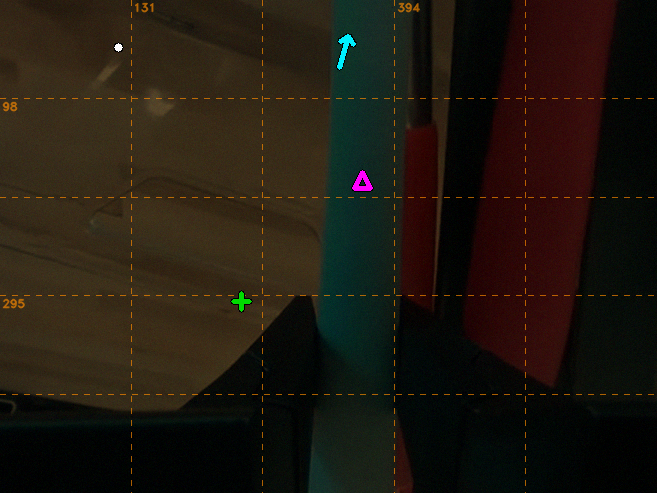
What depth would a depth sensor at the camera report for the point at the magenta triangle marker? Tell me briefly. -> It's roughly 8.2cm from the lens.
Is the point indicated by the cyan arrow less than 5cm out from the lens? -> no
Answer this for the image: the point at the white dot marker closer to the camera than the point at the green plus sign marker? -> yes
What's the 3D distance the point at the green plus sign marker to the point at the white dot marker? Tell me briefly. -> 18.3cm
